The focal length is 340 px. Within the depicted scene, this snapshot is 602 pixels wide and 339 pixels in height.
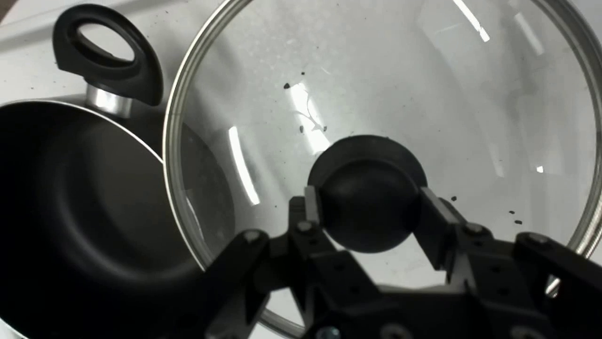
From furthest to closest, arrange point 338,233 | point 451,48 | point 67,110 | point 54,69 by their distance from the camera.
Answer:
point 54,69 → point 67,110 → point 451,48 → point 338,233

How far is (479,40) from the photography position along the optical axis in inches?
11.61

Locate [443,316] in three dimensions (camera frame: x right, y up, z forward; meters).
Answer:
(0.036, -0.037, 0.088)

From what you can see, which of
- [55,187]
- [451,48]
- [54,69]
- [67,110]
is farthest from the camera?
[55,187]

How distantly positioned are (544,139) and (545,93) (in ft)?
0.130

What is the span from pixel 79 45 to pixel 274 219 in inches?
9.09

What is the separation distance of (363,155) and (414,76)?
179 mm

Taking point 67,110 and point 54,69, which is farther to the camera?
point 54,69

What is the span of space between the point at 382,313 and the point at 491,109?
289mm

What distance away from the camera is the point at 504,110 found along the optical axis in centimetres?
30.6

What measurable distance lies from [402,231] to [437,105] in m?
0.196

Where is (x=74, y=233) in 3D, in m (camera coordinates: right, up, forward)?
(-0.268, -0.074, 0.408)

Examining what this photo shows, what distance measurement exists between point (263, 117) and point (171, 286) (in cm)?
22.5

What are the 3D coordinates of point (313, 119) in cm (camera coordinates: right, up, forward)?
(1.1, 5.0, 33.6)

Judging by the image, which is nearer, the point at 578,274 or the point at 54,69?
the point at 578,274

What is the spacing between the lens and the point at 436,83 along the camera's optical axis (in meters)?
0.310

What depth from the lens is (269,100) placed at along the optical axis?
33.8 centimetres

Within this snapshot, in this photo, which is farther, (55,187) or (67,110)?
(55,187)

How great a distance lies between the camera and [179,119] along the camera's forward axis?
0.226m

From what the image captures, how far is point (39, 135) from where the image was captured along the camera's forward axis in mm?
343

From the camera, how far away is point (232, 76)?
33.8 centimetres

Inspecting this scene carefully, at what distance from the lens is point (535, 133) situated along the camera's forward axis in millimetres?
303

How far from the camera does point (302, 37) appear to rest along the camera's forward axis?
12.44 inches
